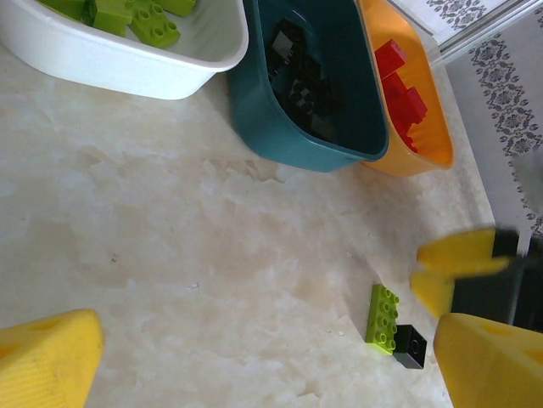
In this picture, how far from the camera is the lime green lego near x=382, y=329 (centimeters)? 33.3 cm, roughly.
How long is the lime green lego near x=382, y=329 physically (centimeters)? It's 6.3 cm long.
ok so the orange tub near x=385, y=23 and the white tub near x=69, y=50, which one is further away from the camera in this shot Looks like the orange tub.
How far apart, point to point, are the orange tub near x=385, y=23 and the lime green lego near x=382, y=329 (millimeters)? Roughly 423 mm in a straight line.
